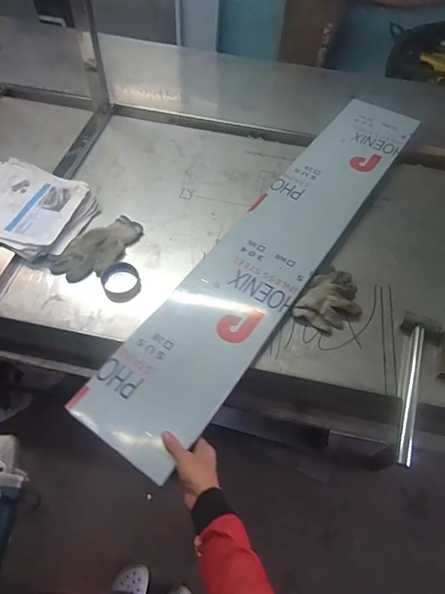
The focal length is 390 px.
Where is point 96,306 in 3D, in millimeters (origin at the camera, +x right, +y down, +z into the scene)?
(-259, 20, 807)

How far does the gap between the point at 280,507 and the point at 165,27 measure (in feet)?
6.608

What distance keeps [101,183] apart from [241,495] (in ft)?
3.729

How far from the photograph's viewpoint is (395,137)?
3.663 feet

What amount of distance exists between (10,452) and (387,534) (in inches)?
49.27

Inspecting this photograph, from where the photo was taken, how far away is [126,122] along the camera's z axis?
115.9cm

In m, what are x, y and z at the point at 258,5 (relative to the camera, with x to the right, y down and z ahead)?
(0.163, -1.321, 1.780)

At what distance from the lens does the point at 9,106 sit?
1169mm

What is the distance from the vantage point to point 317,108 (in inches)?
59.31

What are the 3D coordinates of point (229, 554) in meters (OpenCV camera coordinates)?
(0.009, 0.306, 0.468)

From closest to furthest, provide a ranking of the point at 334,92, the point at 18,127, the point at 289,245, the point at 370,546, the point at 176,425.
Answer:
the point at 176,425
the point at 289,245
the point at 18,127
the point at 370,546
the point at 334,92

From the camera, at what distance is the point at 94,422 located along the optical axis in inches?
26.26

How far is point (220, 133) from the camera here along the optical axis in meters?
1.174

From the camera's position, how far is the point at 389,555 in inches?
50.16

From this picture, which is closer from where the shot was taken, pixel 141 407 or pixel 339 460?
pixel 141 407

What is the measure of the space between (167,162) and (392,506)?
4.363ft

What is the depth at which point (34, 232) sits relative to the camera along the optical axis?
873mm

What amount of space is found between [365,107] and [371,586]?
1.483 m

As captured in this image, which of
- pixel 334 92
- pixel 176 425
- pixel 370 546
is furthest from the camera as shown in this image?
pixel 334 92

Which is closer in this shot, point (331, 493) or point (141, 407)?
point (141, 407)

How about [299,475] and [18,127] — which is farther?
[299,475]

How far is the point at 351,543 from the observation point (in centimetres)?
130.7

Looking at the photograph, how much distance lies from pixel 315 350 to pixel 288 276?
167mm
